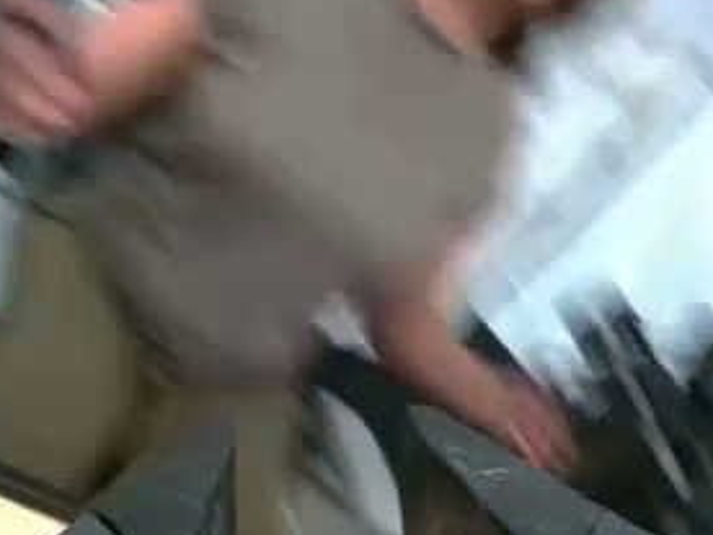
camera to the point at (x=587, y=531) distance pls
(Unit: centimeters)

7.3cm

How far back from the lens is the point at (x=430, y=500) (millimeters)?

92mm

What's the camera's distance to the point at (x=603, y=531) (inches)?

2.9in

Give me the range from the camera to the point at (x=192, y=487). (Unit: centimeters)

7.7cm

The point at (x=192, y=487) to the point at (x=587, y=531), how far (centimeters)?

3.5cm

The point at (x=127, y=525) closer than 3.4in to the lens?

Yes

